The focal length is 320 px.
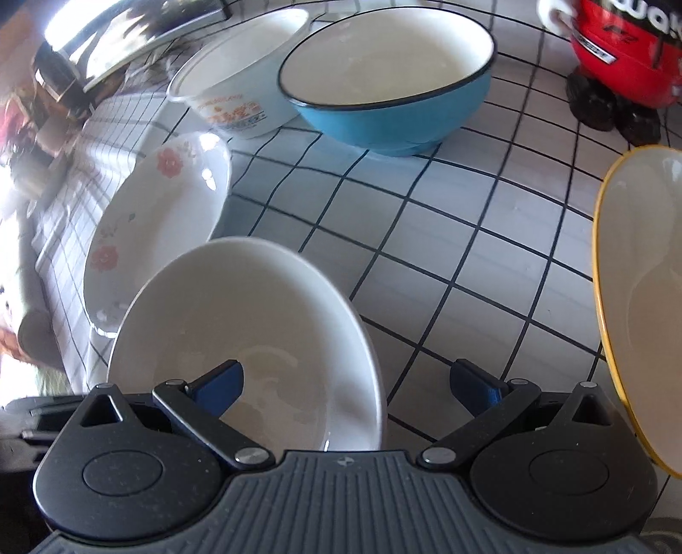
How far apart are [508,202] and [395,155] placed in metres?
0.082

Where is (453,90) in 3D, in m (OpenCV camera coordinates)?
(0.052, -0.097, 0.126)

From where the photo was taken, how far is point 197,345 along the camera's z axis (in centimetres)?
15.7

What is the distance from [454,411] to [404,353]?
1.62 inches

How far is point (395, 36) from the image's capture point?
182 millimetres

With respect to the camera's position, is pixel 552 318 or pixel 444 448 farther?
pixel 552 318

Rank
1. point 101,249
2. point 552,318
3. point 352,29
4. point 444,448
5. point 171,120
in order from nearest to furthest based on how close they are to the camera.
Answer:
point 444,448 → point 552,318 → point 352,29 → point 101,249 → point 171,120

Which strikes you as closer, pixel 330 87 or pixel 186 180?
pixel 330 87

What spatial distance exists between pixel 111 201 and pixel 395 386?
313mm

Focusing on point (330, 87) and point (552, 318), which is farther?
point (330, 87)

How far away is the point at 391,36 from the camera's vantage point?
0.598 ft

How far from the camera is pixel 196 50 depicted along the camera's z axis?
388 millimetres

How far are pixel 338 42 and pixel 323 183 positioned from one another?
0.380 ft

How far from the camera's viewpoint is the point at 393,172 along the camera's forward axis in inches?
7.99

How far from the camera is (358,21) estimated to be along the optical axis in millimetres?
180

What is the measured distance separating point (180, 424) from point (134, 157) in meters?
0.344

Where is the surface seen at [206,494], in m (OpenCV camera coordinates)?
(-0.024, 0.036, 0.043)

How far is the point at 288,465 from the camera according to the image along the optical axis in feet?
0.175

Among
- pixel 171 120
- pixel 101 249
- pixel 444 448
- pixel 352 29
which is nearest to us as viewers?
pixel 444 448

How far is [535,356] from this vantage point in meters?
0.142

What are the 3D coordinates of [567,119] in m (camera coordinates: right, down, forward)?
(0.174, -0.134, 0.178)

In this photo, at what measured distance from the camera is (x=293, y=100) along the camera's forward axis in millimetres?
154

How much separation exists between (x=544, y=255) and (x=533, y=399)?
0.116m
